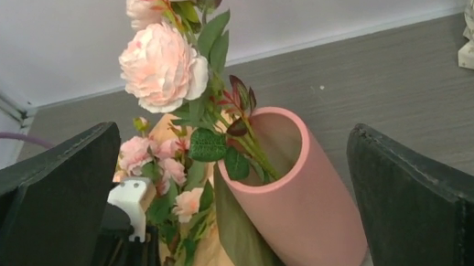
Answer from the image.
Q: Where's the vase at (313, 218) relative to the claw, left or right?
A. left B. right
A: B. right
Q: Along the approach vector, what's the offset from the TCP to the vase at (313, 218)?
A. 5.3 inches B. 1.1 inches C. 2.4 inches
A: C. 2.4 inches
